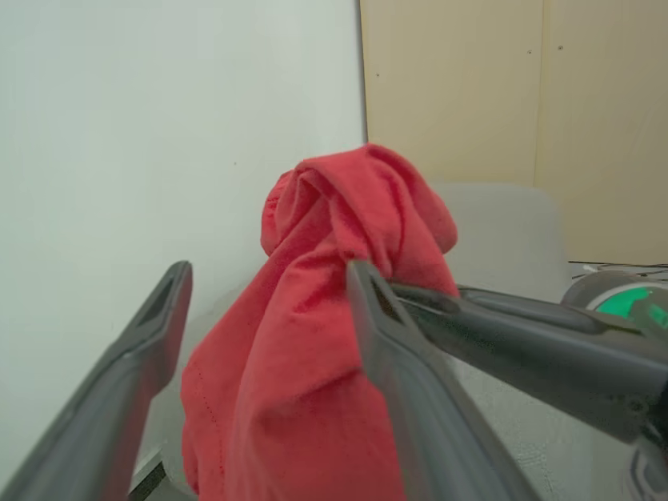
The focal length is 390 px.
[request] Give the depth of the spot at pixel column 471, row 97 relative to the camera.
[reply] 128.0 cm.
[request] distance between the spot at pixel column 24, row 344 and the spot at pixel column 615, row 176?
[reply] 151.0 cm.
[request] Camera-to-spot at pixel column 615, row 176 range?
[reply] 126.7 cm.
